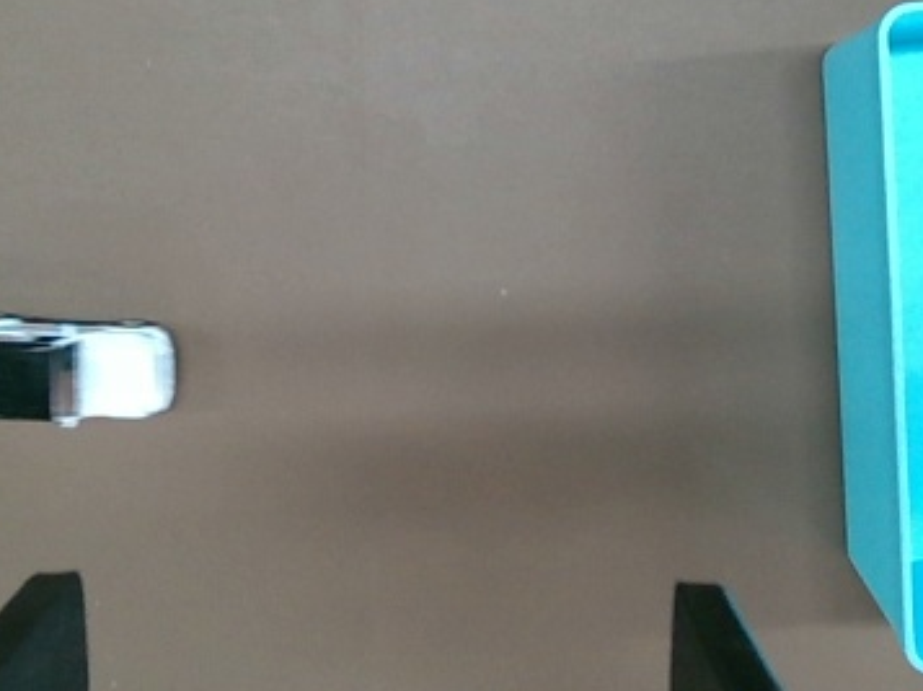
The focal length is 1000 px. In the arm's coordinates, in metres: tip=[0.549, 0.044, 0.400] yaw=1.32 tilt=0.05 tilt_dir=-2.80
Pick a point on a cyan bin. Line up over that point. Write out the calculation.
Cyan bin: at (857, 342)
Where the gripper would land: (449, 295)
Offset right in the image ≈ 0.218 m
Offset up in the image ≈ -0.024 m
Image right, in the arm's axes = (cos(yaw), sin(yaw)) = (cos(1.32), sin(1.32)) = (0.248, 0.969)
Image up, in the arm's axes = (-sin(yaw), cos(yaw)) = (-0.969, 0.248)
Move = offset right * image right + offset up * image up = 0.218 * (0.248, 0.969) + (-0.024) * (-0.969, 0.248) = (0.077, 0.205) m
Target = tip + move = (0.549, 0.044) + (0.077, 0.205) = (0.626, 0.249) m
Distance to move = sqrt(0.077^2 + 0.205^2) = 0.219 m
Already lined up (within 0.02 m)? 0.219 >= 0.02, so no
